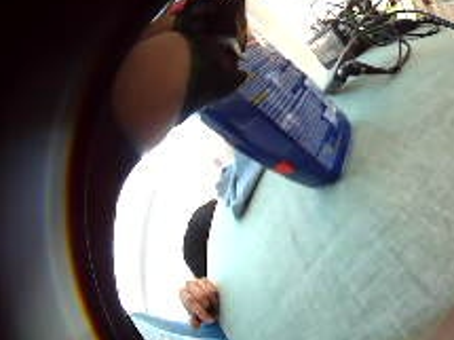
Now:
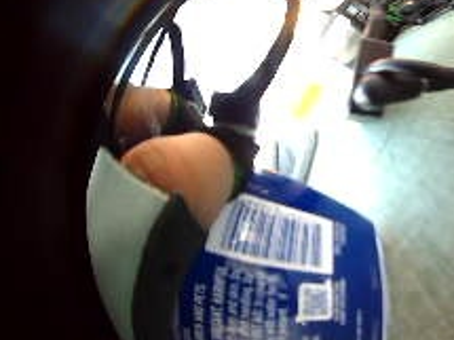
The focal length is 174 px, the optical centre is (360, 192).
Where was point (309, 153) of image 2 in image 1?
hidden
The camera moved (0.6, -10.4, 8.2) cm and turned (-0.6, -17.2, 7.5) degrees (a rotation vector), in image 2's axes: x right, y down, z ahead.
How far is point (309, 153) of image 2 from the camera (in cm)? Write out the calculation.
In image 1: hidden, so can't triangulate
Estimated depth ≈ 25.4 cm
